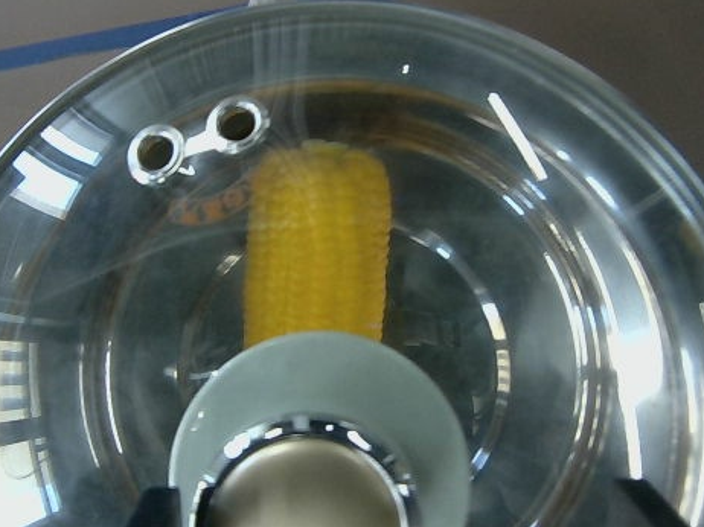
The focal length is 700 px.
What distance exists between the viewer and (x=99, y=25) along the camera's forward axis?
319mm

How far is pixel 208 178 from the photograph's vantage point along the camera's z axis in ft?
0.737

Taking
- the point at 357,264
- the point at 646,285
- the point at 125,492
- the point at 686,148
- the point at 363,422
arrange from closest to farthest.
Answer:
the point at 363,422 < the point at 646,285 < the point at 357,264 < the point at 125,492 < the point at 686,148

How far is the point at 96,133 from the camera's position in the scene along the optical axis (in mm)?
198

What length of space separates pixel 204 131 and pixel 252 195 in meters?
0.030

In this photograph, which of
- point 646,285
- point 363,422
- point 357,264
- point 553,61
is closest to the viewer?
point 363,422

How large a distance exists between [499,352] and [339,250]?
0.279 ft

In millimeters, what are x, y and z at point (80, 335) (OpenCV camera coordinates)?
(-90, 24, 234)

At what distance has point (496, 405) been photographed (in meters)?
0.276

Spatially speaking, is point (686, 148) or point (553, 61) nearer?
point (553, 61)

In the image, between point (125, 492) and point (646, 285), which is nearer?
point (646, 285)

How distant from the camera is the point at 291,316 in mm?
230

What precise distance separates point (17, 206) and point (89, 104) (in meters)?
0.036

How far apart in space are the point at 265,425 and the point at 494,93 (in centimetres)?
11.5

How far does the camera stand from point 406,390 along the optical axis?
153 mm

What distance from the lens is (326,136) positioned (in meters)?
0.223

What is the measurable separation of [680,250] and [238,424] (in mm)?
130

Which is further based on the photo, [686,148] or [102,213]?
[686,148]

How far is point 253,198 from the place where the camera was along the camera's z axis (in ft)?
0.762

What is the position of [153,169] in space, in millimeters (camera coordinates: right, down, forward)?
(-61, -29, 214)

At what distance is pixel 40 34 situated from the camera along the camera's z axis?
0.320 meters

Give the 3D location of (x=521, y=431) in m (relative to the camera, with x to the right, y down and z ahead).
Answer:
(0.064, 0.064, 0.271)

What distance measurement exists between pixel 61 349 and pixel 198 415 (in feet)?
0.309
